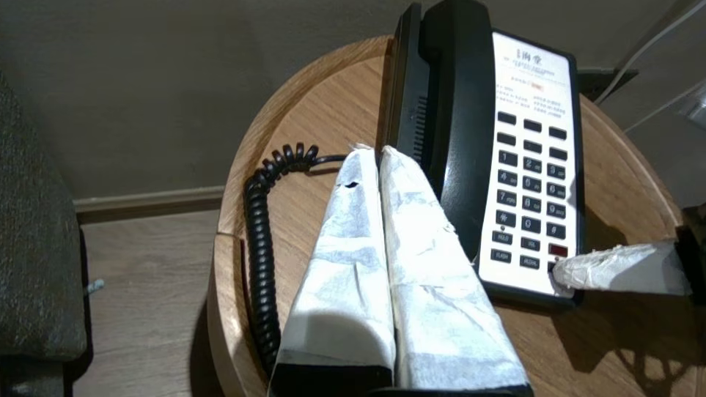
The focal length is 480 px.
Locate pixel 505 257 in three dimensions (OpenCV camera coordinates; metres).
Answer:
(0.105, 0.040, 0.333)

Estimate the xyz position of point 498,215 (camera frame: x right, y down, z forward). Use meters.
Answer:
(0.102, 0.012, 0.336)

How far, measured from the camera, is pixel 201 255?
2.920 feet

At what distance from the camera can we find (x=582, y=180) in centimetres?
35.7

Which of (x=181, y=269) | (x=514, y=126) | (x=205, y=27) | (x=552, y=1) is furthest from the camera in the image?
(x=181, y=269)

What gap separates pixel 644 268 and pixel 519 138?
4.75 inches

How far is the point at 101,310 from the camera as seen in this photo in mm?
800

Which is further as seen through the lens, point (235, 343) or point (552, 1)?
point (552, 1)

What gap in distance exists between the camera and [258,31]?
48.8 cm

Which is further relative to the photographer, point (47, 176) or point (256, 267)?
point (47, 176)

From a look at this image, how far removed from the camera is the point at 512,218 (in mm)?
338

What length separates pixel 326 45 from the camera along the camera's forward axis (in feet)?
1.783

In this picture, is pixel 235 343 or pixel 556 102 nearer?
pixel 235 343

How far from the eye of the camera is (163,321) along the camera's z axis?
32.55 inches

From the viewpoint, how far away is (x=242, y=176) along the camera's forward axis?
330 mm

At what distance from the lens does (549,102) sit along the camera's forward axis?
37.5cm

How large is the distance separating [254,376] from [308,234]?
0.100m

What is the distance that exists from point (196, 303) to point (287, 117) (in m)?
0.598

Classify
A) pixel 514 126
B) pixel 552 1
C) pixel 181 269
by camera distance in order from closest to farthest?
1. pixel 514 126
2. pixel 552 1
3. pixel 181 269

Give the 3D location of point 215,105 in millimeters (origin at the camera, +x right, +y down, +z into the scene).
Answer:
(-172, -117, 586)

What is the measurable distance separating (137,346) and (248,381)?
0.622m

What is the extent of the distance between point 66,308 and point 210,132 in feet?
0.925

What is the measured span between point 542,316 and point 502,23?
15.47 inches
